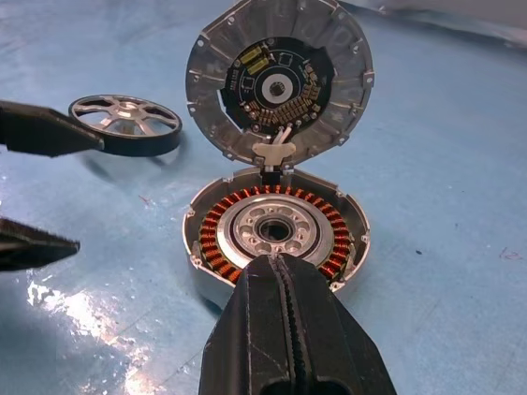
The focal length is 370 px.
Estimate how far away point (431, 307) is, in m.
0.192
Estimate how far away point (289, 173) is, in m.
0.227
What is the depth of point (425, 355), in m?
0.175
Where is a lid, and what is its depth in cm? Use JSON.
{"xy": [280, 70], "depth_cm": 18.7}
